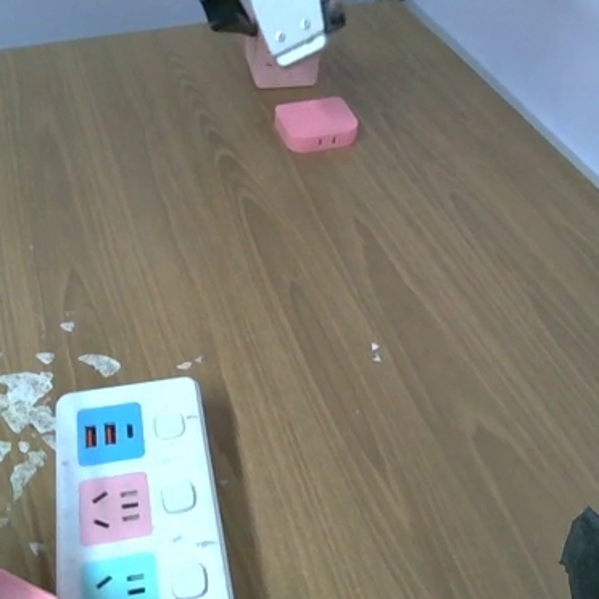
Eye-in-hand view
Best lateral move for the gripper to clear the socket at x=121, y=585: right.
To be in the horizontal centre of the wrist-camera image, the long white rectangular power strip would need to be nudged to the right.
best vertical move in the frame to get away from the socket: up
